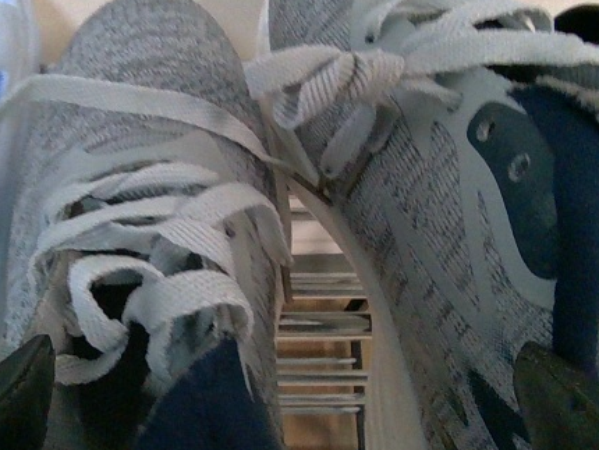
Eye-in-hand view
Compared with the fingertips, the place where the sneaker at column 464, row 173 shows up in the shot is higher.
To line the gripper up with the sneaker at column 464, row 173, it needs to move 4.0 centimetres to the right.
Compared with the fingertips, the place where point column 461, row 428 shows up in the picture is lower.
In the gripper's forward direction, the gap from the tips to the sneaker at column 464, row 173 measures 3.3 centimetres.
